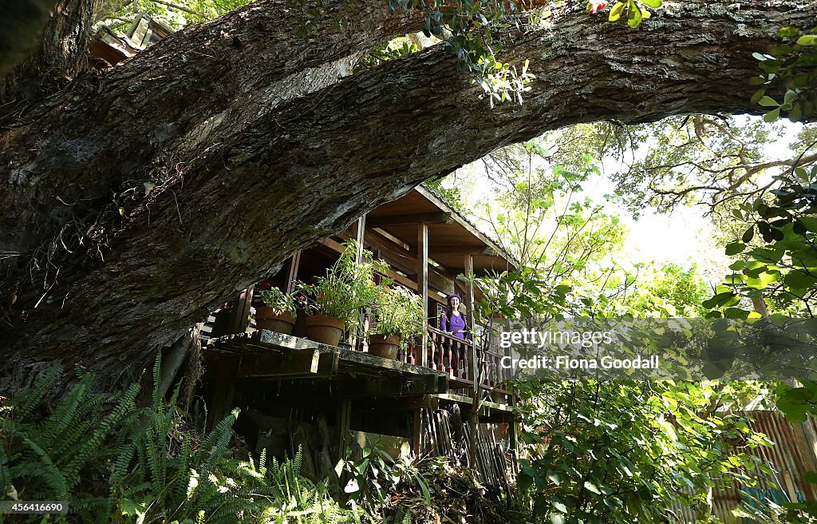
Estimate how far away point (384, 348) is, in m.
4.652
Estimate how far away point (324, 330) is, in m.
4.020
